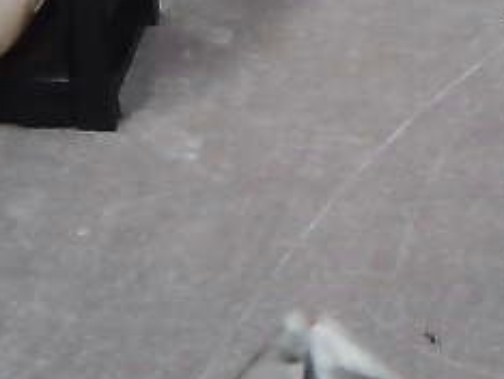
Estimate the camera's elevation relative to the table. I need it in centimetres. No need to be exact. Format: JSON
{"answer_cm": 22}
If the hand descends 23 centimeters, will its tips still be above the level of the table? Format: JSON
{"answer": false}
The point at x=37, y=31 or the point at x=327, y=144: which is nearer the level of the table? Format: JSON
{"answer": "point at x=327, y=144"}
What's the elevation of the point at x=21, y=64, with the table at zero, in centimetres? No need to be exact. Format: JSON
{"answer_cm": 3}
